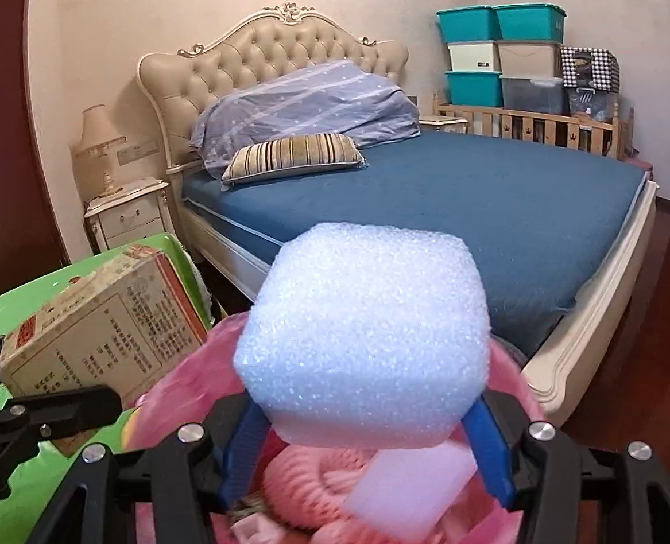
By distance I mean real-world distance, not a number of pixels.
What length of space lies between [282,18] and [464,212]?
200.9cm

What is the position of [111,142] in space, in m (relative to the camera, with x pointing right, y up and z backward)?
(-1.278, 0.724, -1.618)

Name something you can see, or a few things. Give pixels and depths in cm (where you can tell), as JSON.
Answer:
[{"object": "nightstand", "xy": [130, 217], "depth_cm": 155.0}, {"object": "pink-lined trash bin", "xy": [185, 415]}, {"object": "blue bed", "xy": [454, 209], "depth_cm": 83.5}, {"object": "white foam block", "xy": [363, 335], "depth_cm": 8.3}]

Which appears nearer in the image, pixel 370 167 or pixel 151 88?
pixel 370 167

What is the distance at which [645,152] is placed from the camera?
2189mm

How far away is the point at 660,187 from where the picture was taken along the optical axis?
2171mm

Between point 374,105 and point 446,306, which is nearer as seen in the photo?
point 446,306

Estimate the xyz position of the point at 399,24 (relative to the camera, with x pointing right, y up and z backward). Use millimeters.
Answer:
(509, 2147, -2491)

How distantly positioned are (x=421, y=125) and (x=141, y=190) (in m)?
2.172

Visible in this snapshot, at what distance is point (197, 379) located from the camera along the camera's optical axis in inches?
8.97

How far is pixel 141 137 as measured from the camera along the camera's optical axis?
1.738 m

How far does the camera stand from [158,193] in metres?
1.616

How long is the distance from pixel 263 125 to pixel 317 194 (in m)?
0.783

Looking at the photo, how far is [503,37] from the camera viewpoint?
226.1cm

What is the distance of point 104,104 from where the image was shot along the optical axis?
153.2 centimetres

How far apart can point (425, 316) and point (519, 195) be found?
971 millimetres

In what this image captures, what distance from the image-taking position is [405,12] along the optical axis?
97.77 inches
